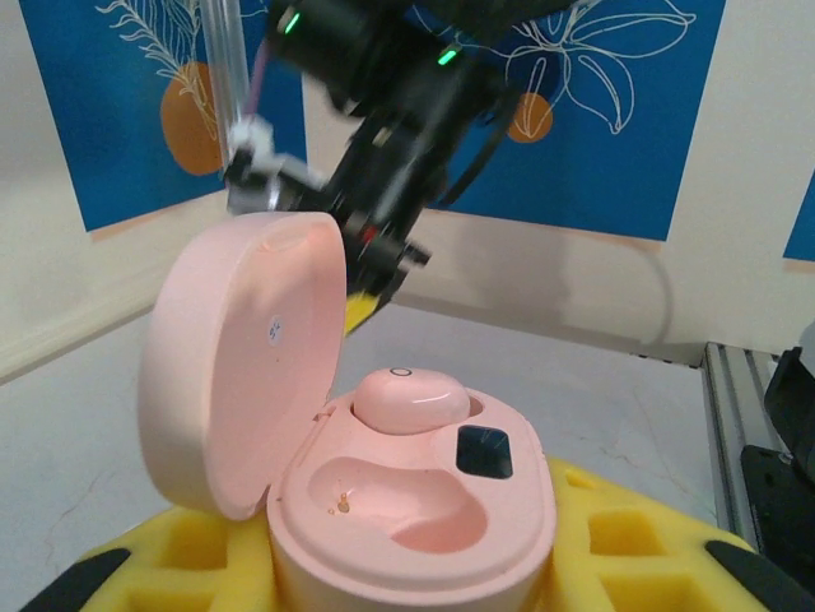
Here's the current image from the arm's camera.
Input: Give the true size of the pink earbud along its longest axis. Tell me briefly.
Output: About 2.1 cm, I think.
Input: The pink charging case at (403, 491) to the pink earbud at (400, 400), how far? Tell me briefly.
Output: 1.6 cm
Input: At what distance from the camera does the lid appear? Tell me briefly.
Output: 6.9 cm from the camera.
